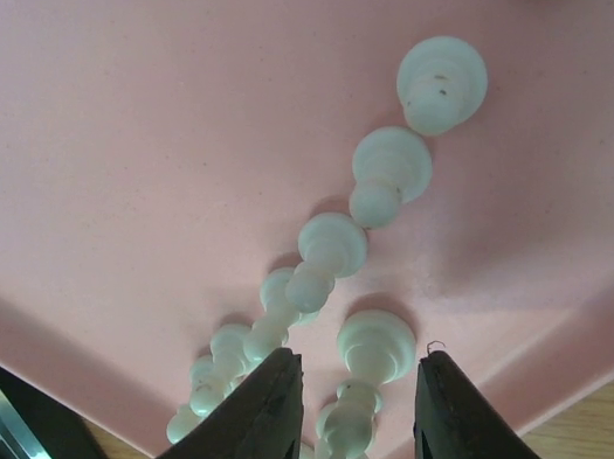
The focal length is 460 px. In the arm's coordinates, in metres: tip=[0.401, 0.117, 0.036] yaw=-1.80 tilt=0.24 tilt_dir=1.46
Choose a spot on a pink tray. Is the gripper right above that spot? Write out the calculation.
Pink tray: at (185, 85)
Where the gripper would land: (363, 375)
Error right in the picture ≈ -0.044 m
Error up in the picture ≈ 0.053 m
Picture right, in the arm's axes = (cos(yaw), sin(yaw)) = (cos(-1.80), sin(-1.80)) = (-0.227, -0.974)
Picture up, in the arm's axes = (-sin(yaw), cos(yaw)) = (0.974, -0.227)
Move = error right × picture right + error up × picture up = -0.044 × (-0.227, -0.974) + 0.053 × (0.974, -0.227) = (0.062, 0.031) m
New position = tip + move = (0.401, 0.117) + (0.062, 0.031) = (0.463, 0.148) m
Length of the move = √(0.062² + 0.031²) = 0.069 m
Lined up (within 0.02 m)? 0.069 ≥ 0.02, so no
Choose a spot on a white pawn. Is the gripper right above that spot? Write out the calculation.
White pawn: at (393, 167)
Where the gripper would land: (363, 375)
Error right in the picture ≈ 0.002 m
Error up in the picture ≈ 0.043 m
Picture right, in the arm's axes = (cos(yaw), sin(yaw)) = (cos(-1.80), sin(-1.80)) = (-0.227, -0.974)
Picture up, in the arm's axes = (-sin(yaw), cos(yaw)) = (0.974, -0.227)
Move = error right × picture right + error up × picture up = 0.002 × (-0.227, -0.974) + 0.043 × (0.974, -0.227) = (0.041, -0.012) m
New position = tip + move = (0.401, 0.117) + (0.041, -0.012) = (0.442, 0.105) m
Length of the move = √(0.041² + (-0.012)²) = 0.043 m
Lined up (within 0.02 m)? 0.043 ≥ 0.02, so no
